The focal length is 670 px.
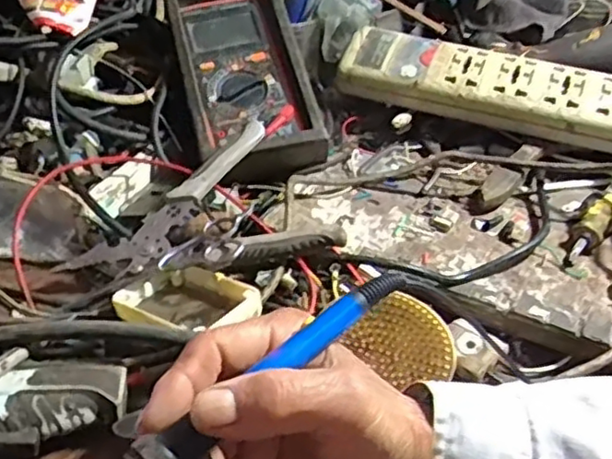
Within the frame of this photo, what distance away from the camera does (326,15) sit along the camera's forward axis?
74.2 centimetres

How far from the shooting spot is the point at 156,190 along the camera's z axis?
578 mm

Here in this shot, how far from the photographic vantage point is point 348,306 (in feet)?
1.006

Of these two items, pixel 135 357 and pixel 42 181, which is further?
pixel 42 181

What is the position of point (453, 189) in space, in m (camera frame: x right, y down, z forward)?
(0.131, -0.036, 0.596)

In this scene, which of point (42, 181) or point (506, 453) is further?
point (42, 181)

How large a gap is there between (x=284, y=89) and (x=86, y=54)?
179mm

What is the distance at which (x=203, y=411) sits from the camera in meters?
0.253

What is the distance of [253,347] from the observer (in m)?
0.292

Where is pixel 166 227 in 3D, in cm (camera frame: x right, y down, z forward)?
(-10.3, -0.2, 50.3)

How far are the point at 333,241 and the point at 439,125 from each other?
246 mm

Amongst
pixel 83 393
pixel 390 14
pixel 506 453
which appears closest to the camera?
pixel 506 453

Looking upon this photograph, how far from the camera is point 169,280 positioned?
1.617ft

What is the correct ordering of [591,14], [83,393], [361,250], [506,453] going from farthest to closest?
1. [591,14]
2. [361,250]
3. [83,393]
4. [506,453]

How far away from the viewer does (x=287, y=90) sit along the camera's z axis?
605mm

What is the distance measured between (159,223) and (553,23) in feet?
1.906

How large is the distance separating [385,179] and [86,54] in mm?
289

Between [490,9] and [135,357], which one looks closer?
[135,357]

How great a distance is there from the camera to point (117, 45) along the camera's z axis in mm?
663

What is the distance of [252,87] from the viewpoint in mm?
614

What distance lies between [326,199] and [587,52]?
356 mm

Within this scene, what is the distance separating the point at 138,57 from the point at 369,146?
0.237m

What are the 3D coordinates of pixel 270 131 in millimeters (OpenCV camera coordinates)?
(-30, -84, 581)
